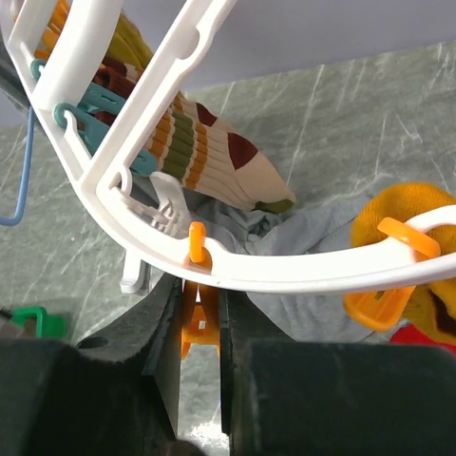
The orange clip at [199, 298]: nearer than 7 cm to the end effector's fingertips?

Yes

